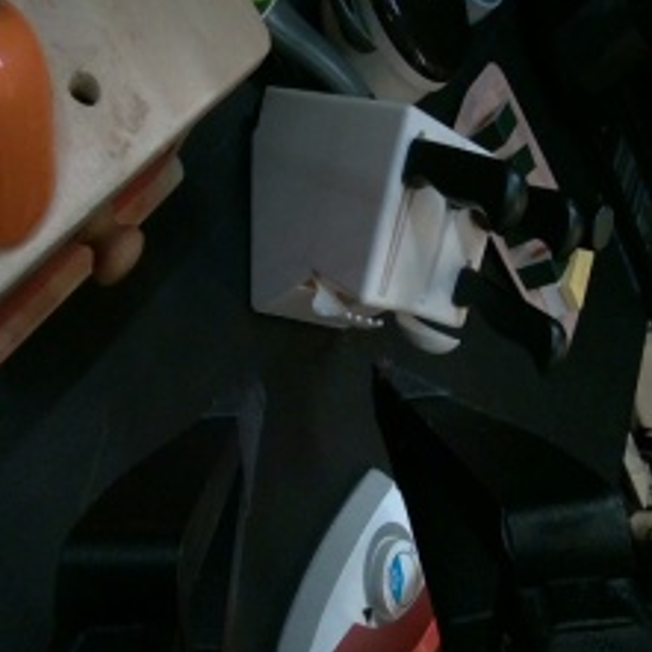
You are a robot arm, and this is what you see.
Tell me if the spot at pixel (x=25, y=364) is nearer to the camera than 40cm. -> Yes
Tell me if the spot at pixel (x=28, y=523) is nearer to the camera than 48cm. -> Yes
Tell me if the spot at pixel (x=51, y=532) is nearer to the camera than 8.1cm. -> No
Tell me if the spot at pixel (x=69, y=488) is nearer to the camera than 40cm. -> Yes
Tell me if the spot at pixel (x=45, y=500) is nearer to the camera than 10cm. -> No
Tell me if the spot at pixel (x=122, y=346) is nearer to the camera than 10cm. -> No
